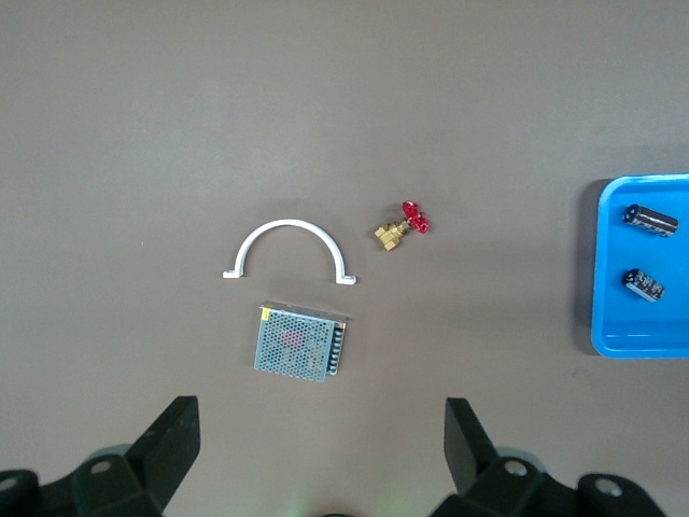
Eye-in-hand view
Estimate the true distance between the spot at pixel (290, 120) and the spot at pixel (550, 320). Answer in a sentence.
I'd say 0.494 metres.
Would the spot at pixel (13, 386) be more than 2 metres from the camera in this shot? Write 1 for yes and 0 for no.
0
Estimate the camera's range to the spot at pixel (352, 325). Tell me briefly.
0.651 metres or so.
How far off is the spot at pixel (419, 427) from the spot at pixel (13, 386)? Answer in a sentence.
It's about 0.683 metres.
